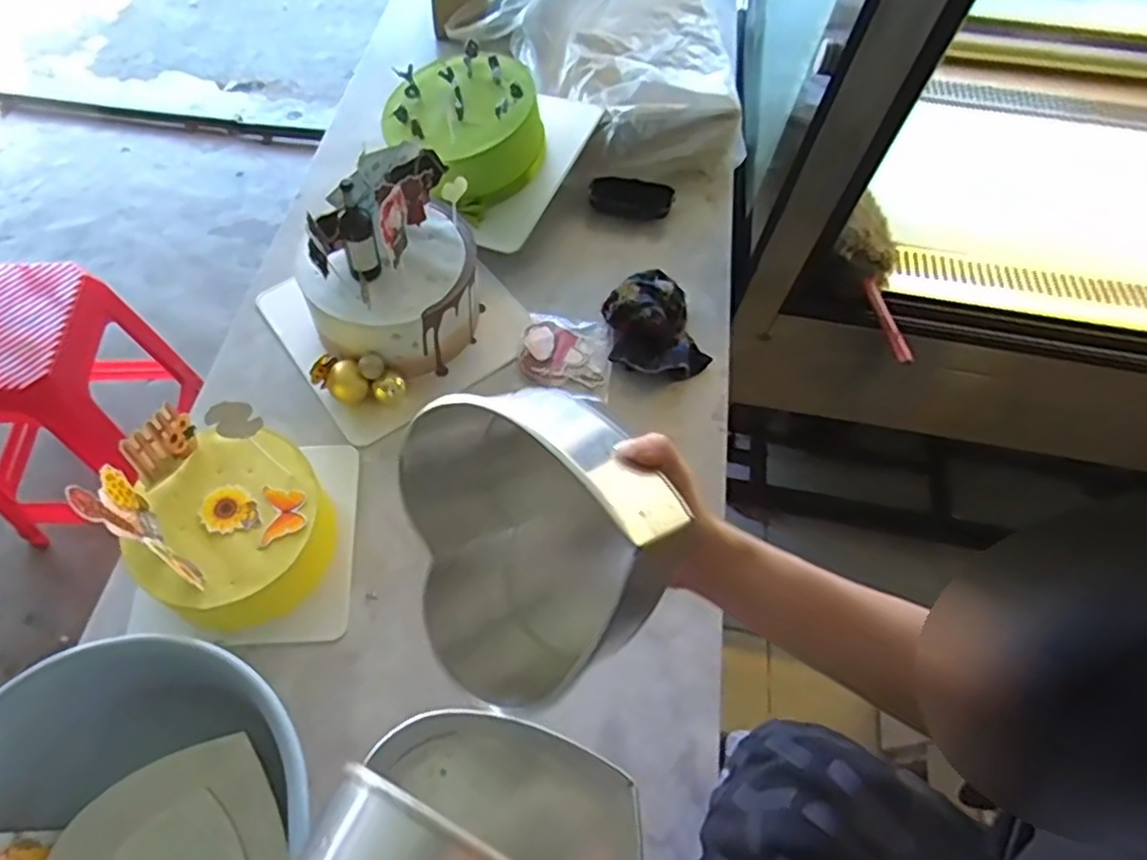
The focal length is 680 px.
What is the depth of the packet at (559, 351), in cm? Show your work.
Edges: (519, 352), (611, 367)
Actual size ≈ 10.9 cm
Size in the image = sqrt((611 - 519)^2 + (367 - 352)^2) = 93 px
Distance = focal length * actual size / size in the image = 680 * 10.9 / 93 = 79.7 cm
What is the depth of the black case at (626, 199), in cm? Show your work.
Edges: (589, 191), (671, 205)
Actual size ≈ 11.1 cm
Size in the image = sqrt((671 - 589)^2 + (205 - 191)^2) = 83 px
Distance = focal length * actual size / size in the image = 680 * 11.1 / 83 = 90.9 cm
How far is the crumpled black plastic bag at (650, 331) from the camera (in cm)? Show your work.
Edges: (631, 274), (676, 380)
Actual size ≈ 13.3 cm
Size in the image = sqrt((676 - 631)^2 + (380 - 274)^2) = 115 px
Distance = focal length * actual size / size in the image = 680 * 13.3 / 115 = 78.6 cm
